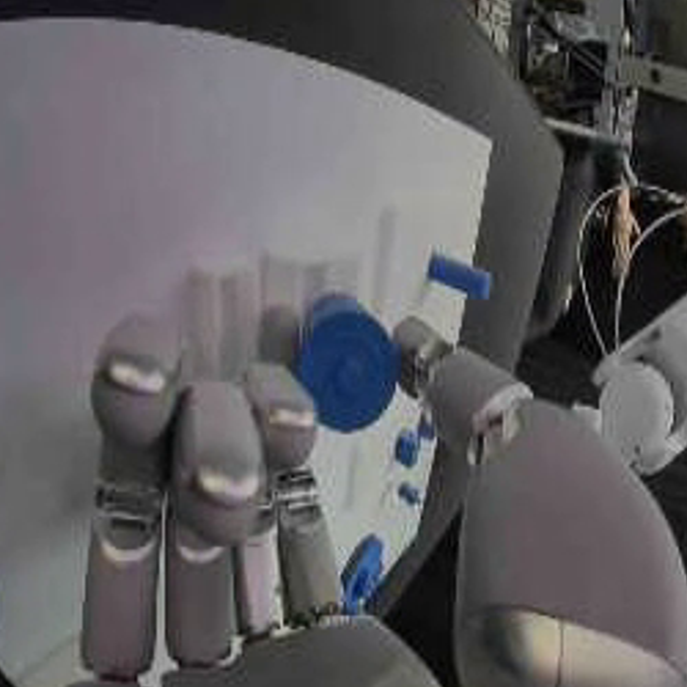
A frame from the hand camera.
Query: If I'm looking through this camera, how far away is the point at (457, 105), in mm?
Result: 241
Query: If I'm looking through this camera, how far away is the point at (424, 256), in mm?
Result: 251
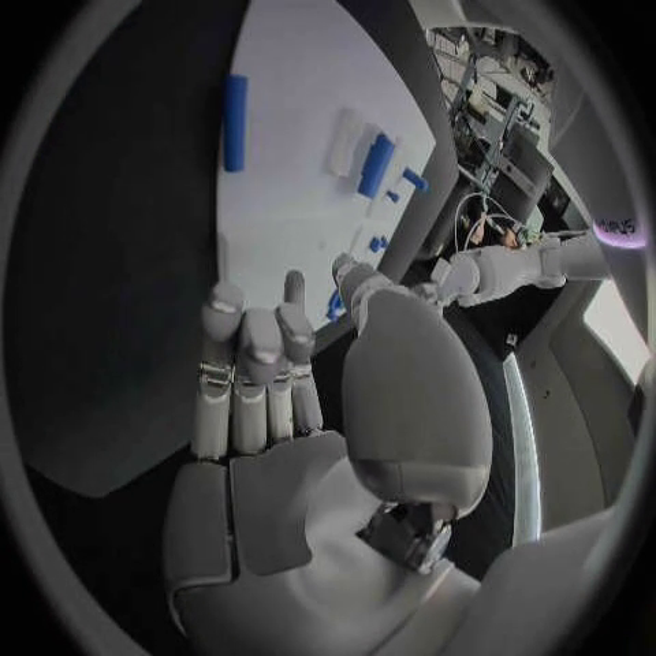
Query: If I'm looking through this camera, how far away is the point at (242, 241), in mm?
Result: 150
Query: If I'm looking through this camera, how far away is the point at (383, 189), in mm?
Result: 245
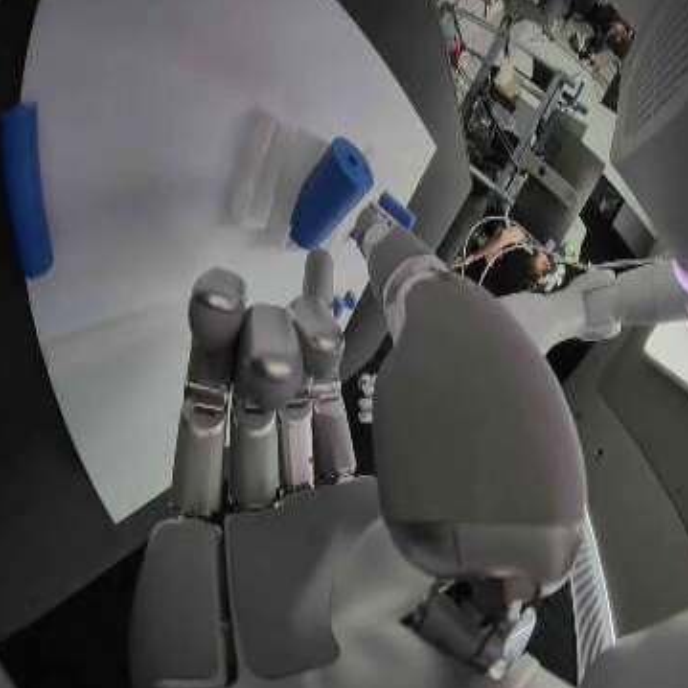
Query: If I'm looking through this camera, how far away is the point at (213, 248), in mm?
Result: 145
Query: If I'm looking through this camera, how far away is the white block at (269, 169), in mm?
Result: 132
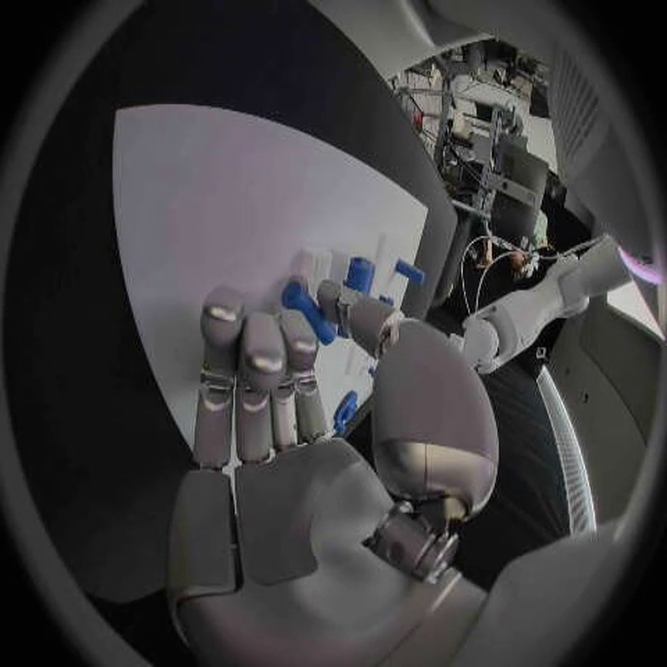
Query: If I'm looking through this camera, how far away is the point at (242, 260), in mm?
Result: 106
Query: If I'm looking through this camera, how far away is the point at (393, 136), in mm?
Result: 153
